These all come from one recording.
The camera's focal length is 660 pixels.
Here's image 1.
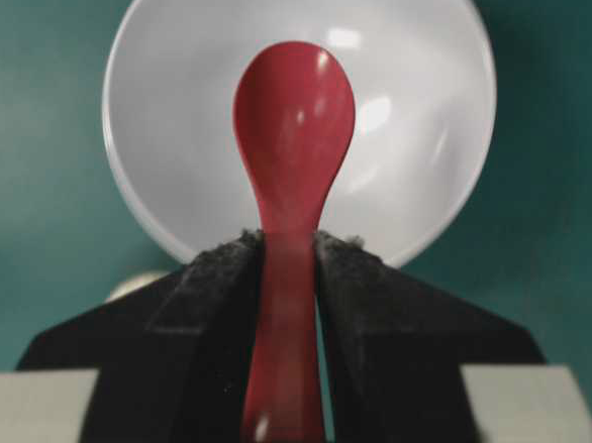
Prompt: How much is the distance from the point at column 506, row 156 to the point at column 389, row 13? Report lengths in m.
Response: approximately 0.087 m

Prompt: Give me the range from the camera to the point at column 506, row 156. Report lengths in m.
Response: approximately 0.310 m

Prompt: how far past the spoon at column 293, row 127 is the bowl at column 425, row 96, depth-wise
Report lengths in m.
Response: approximately 0.109 m

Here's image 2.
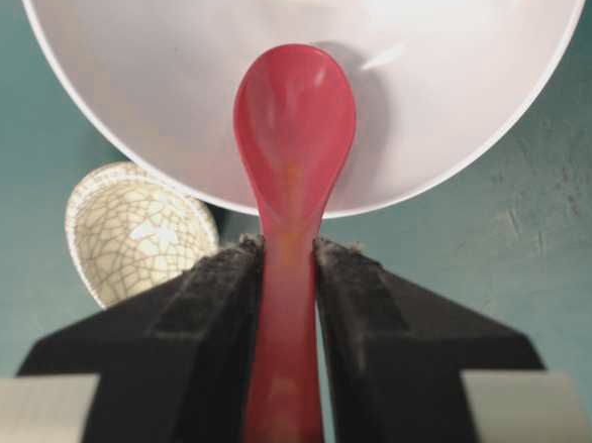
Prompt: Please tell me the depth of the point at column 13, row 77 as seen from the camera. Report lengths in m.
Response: approximately 0.270 m

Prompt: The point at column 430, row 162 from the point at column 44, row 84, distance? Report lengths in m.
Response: approximately 0.164 m

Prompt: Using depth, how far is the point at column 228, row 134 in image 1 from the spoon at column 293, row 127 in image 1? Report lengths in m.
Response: approximately 0.135 m

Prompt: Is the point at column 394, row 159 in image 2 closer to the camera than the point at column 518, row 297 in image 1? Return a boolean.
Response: true

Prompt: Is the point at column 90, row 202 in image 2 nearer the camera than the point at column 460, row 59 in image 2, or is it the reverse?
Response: the point at column 460, row 59 in image 2

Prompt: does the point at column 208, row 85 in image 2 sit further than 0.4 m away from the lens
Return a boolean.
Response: false

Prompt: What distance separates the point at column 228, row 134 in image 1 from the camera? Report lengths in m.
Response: approximately 0.314 m

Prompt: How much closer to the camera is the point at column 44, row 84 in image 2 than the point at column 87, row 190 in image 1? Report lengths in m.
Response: 0.071 m

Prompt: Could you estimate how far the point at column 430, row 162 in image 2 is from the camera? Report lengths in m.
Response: approximately 0.203 m

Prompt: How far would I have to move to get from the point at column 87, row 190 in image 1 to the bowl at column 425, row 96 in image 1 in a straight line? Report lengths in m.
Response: approximately 0.177 m

